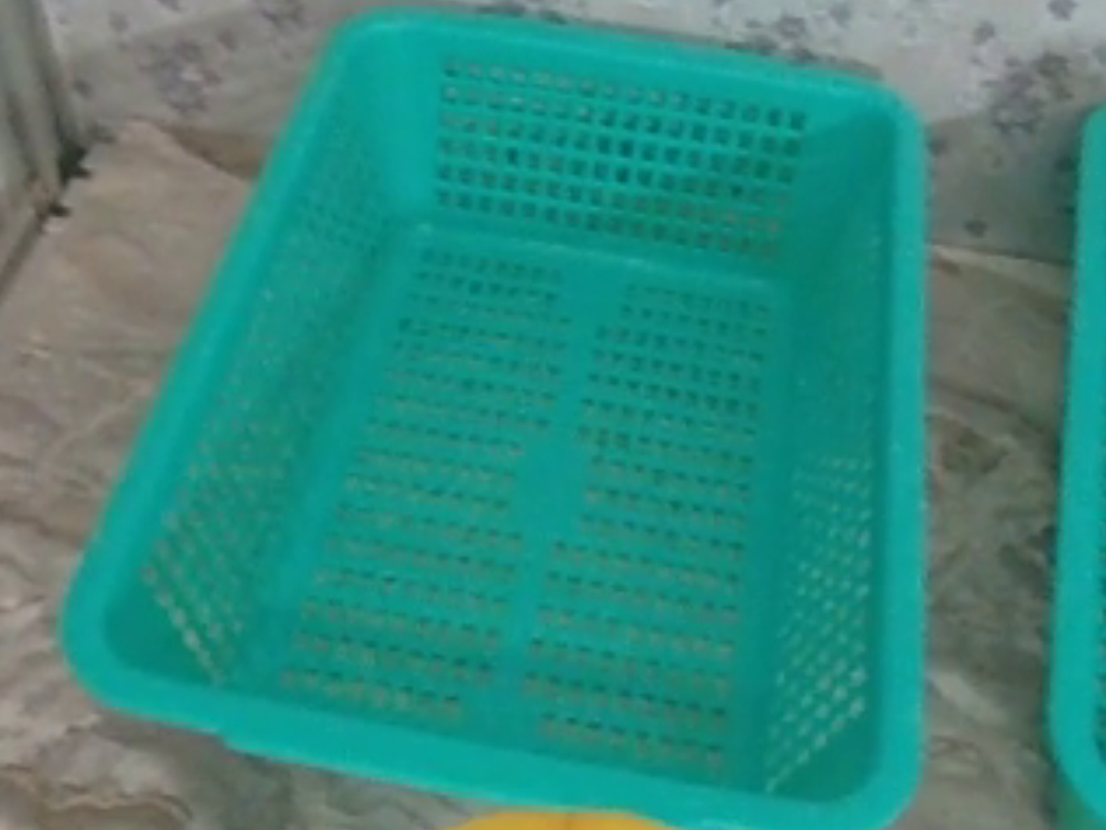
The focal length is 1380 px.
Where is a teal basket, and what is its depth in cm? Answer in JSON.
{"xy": [519, 492], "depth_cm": 57.9}
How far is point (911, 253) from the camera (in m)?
0.537
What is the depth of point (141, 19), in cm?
67.5
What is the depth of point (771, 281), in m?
0.658
